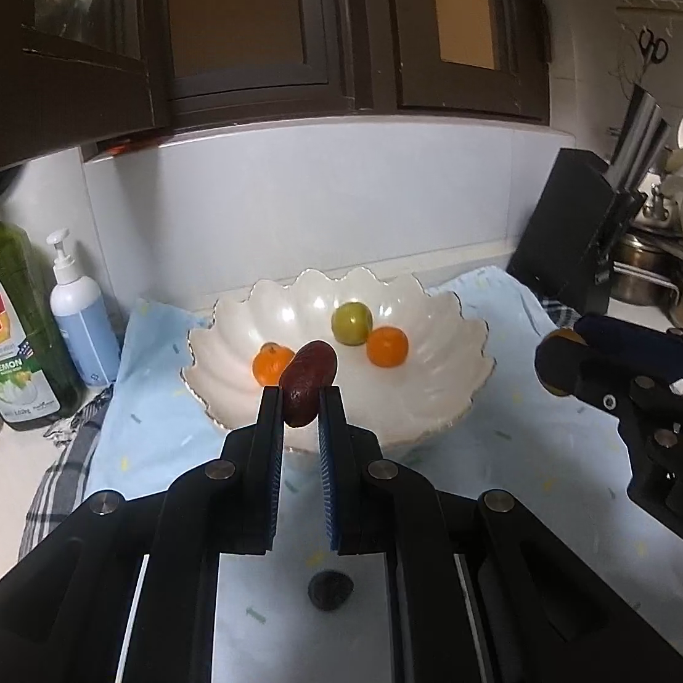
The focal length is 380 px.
Which one is deeper in the image, the black knife block or the dark red date?
1. the black knife block
2. the dark red date
1. the black knife block
Between the blue pump bottle and the dark small fruit @ 331,591, which is nearer the lens?
1. the dark small fruit
2. the blue pump bottle
1. the dark small fruit
Which sits closer to the camera, the white scalloped bowl or the green fruit @ 351,321, in this frame?
1. the white scalloped bowl
2. the green fruit
1. the white scalloped bowl
Tell me the width of the green fruit @ 351,321 in the real world.
1. 4.6 centimeters
2. 3.0 centimeters
1. 4.6 centimeters
